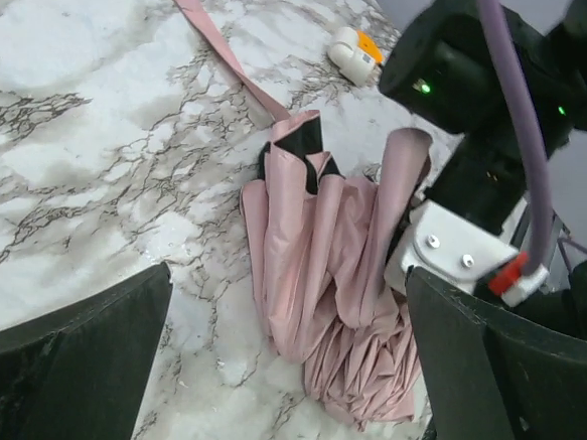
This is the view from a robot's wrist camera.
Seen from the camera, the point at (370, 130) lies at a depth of 0.484 metres.
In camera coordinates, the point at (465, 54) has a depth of 0.216 metres.
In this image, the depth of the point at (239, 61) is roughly 0.404 metres.
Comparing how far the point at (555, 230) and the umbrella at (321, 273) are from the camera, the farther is the point at (555, 230).
